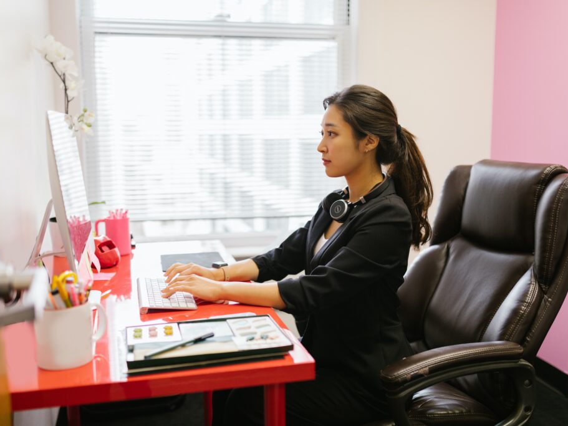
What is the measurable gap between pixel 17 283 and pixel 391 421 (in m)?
0.97

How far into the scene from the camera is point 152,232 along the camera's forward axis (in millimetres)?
2889

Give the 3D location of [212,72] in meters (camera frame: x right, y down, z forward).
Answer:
(-0.36, -0.71, 2.85)

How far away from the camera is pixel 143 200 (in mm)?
2848

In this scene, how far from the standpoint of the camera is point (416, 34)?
2995mm

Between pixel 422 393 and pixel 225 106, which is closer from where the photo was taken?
pixel 422 393

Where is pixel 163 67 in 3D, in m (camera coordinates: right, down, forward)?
(-0.59, -0.72, 2.80)

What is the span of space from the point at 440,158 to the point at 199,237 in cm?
136

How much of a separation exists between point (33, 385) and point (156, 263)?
40.1 inches

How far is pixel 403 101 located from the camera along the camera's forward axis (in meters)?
3.03

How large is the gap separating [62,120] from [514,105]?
7.66 ft

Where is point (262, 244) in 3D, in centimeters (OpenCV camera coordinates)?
(-11, 16, 301)

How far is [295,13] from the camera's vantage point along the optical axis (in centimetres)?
292

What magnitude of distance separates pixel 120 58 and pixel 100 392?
2108 millimetres

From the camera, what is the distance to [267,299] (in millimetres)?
1439

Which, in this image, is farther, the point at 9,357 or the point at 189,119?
the point at 189,119

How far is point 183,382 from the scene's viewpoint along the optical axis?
1027 millimetres

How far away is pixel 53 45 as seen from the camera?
6.71ft

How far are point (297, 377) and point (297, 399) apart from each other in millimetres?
320

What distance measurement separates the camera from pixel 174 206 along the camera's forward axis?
9.47 ft

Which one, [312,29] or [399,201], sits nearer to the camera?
[399,201]

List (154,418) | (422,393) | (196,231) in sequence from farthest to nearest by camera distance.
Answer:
(196,231), (154,418), (422,393)

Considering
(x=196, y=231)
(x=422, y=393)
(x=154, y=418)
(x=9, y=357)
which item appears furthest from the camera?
(x=196, y=231)
